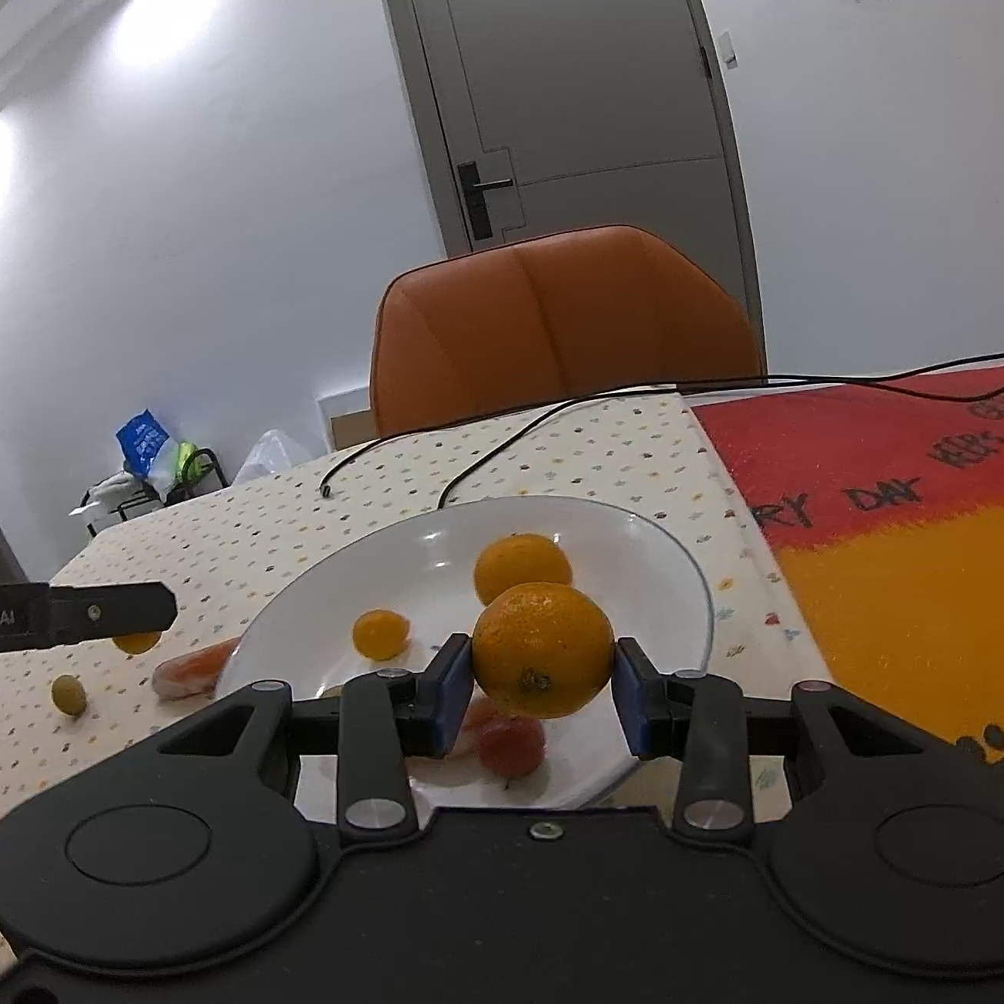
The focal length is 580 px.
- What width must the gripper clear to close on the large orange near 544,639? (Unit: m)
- 0.032 m.
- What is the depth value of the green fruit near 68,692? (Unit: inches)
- 10.3 in.
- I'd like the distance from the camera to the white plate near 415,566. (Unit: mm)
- 301 mm.
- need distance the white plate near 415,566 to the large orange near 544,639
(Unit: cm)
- 18.9 cm.
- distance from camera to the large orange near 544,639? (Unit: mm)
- 125 mm.
